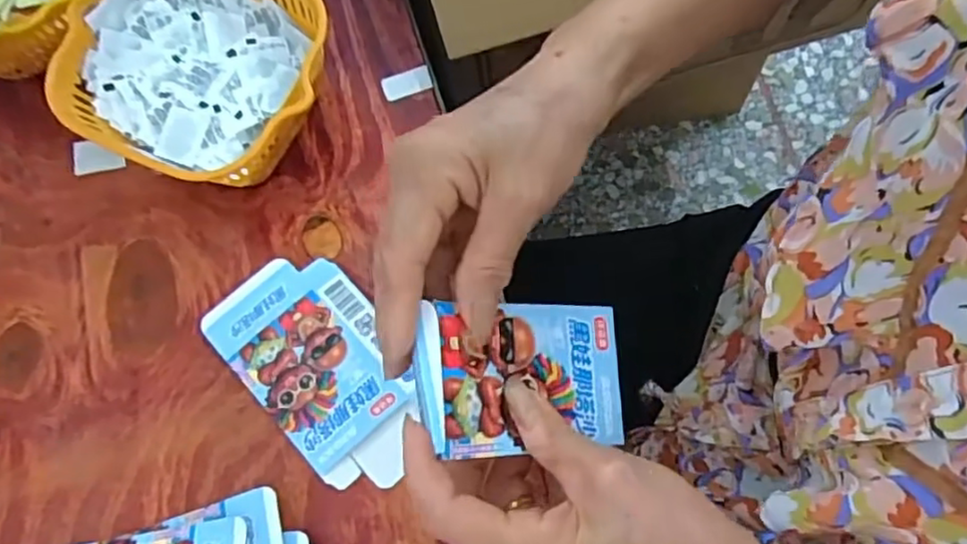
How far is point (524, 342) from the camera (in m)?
0.292
